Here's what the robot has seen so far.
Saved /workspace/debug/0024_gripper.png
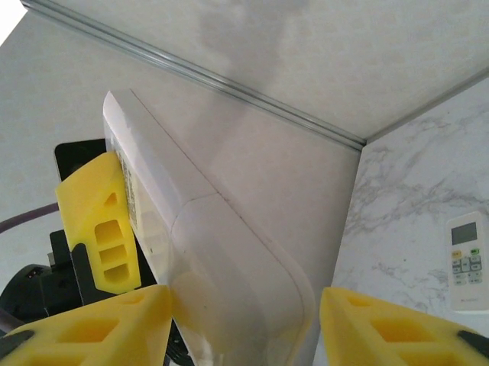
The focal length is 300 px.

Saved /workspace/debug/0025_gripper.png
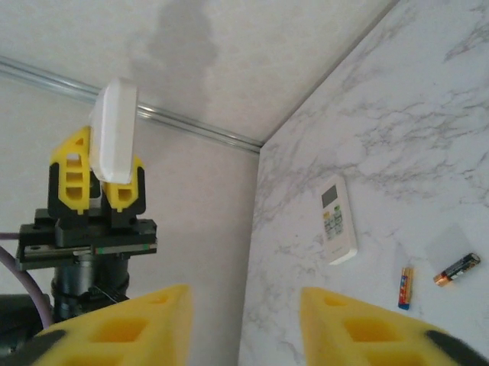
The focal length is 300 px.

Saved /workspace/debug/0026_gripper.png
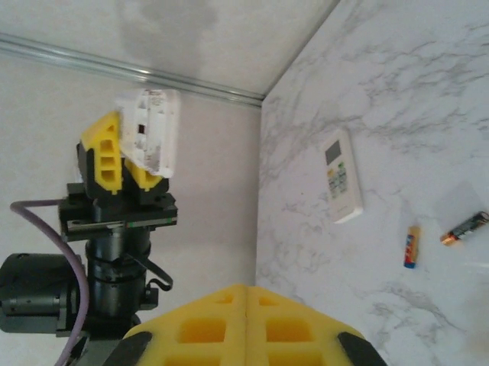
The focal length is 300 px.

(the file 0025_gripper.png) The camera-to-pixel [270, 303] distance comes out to 590 millimeters.
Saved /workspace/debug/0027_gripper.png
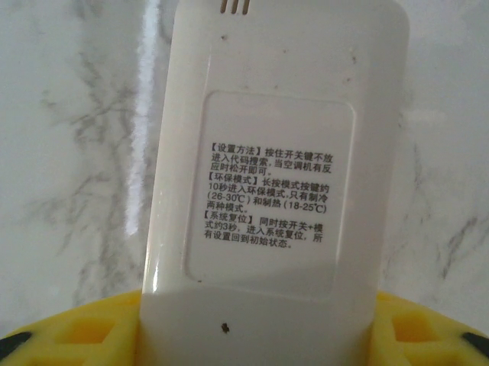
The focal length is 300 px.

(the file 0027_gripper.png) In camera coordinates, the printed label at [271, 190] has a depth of 64 millimeters.
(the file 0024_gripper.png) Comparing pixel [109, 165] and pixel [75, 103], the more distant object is pixel [75, 103].
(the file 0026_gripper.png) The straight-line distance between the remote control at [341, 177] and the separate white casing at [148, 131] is 303 millimeters.
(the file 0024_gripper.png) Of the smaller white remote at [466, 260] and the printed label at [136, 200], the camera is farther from the smaller white remote.
